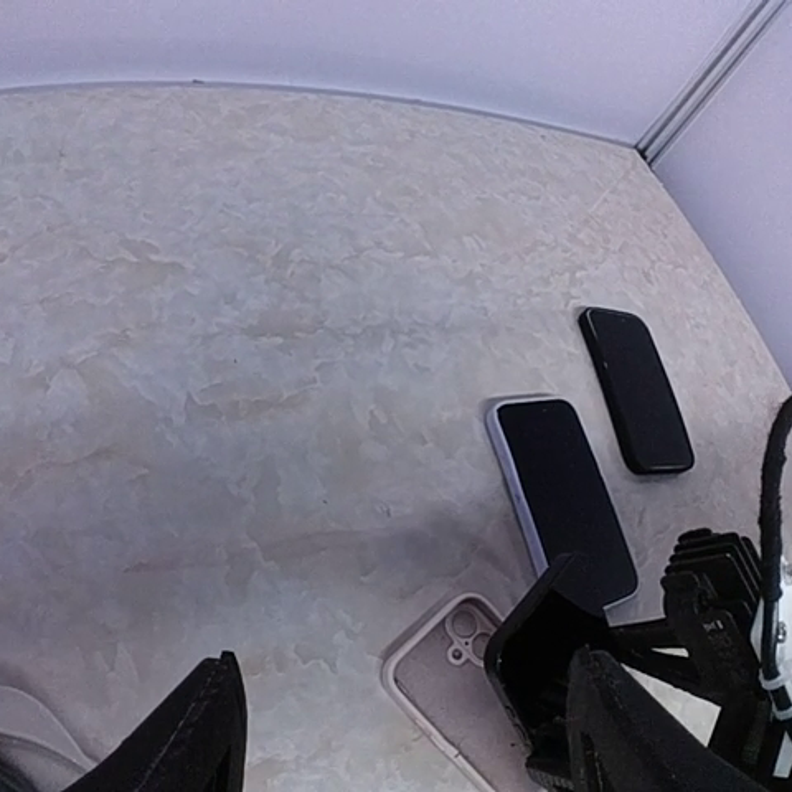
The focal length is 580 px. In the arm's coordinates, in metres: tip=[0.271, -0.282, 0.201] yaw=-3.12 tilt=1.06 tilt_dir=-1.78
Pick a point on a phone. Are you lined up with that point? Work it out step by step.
Phone: at (636, 386)
Going straight down, the gripper lands at: (251, 706)
Gap right in the picture ~ 0.281 m
Gap up in the picture ~ 0.237 m
Picture right, in the arm's axes = (cos(yaw), sin(yaw)) = (cos(-3.12), sin(-3.12)) = (-1.000, -0.022)
Picture up, in the arm's axes = (-sin(yaw), cos(yaw)) = (0.022, -1.000)
Move = gap right * picture right + gap up * picture up = 0.281 * (-1.000, -0.022) + 0.237 * (0.022, -1.000) = (-0.276, -0.243) m
New position = tip + move = (0.271, -0.282) + (-0.276, -0.243) = (-0.005, -0.525) m
Distance to move = sqrt((-0.276)**2 + (-0.243)**2) = 0.368 m
Lined up (within 0.02 m)? 0.368 >= 0.02, so no
